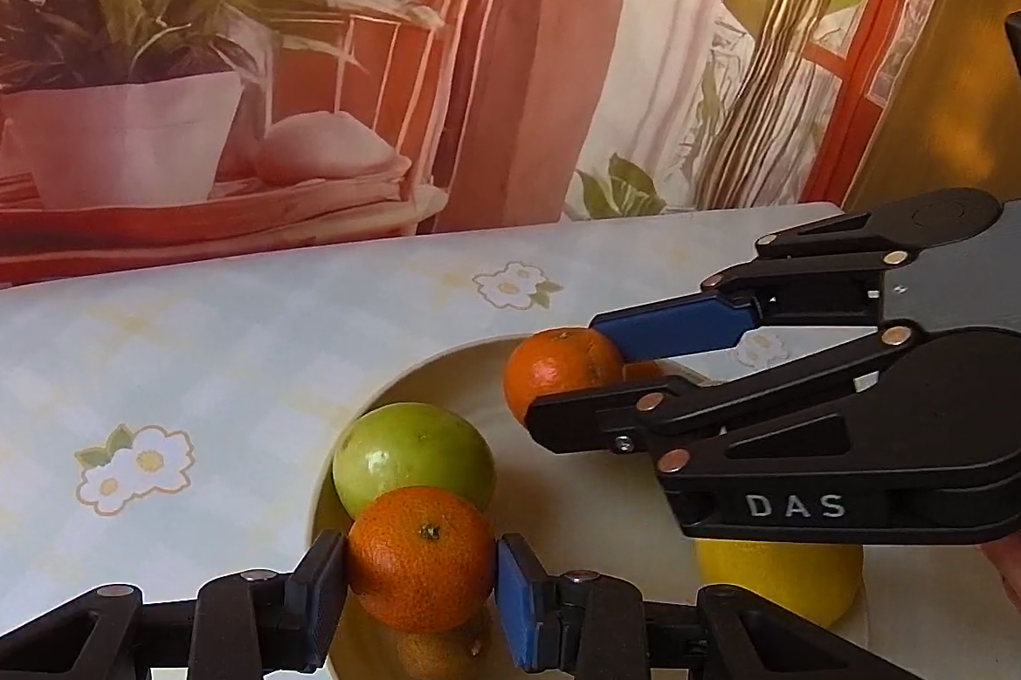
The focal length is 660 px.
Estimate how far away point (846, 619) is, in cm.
18.2
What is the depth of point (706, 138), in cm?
49.4
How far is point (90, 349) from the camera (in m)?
0.26
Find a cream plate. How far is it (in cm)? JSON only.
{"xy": [596, 509], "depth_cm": 22.7}
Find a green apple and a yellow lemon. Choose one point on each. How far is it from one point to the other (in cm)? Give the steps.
Green apple: at (408, 442), depth ≈ 18.4 cm
Yellow lemon: at (815, 580), depth ≈ 16.6 cm
Gap across the image ≈ 13.1 cm
Depth gap = 18.4 - 16.6 = 1.8 cm
Total distance = √(gap across the image² + depth gap²) = √(13.1² + 1.8²) = 13.2 cm
